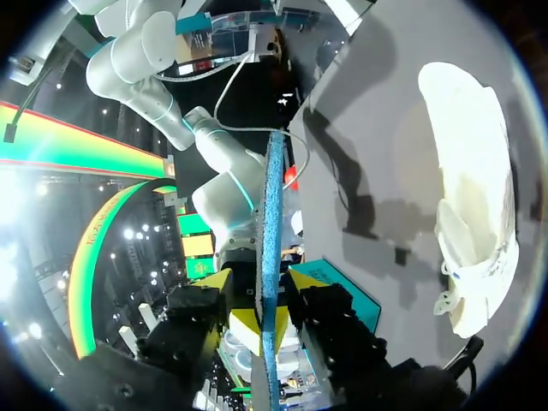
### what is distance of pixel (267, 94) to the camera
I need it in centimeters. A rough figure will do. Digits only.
226

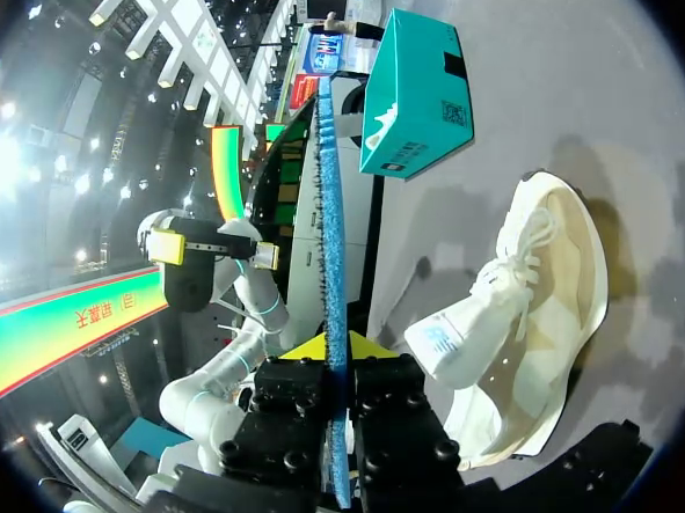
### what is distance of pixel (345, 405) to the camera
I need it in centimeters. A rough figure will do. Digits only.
9

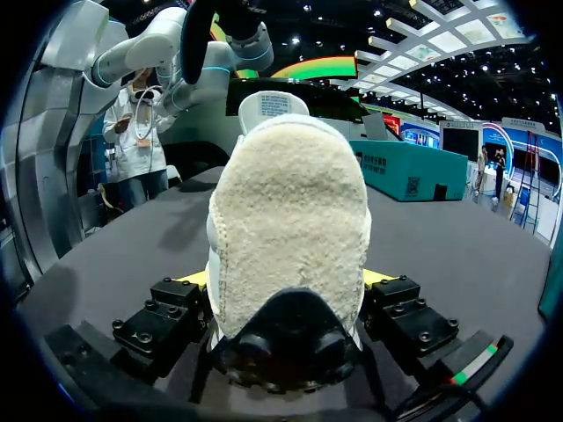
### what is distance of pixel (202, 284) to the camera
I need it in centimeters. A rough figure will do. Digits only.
8

